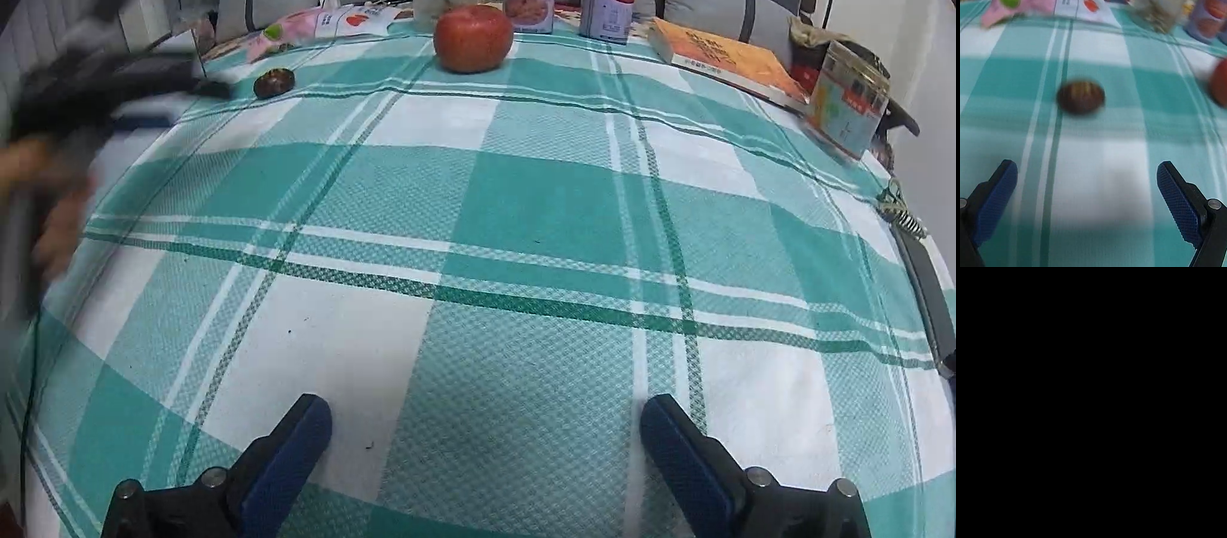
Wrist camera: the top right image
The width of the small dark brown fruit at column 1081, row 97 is 4.4 cm.
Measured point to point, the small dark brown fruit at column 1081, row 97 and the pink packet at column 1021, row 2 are 19.3 cm apart.
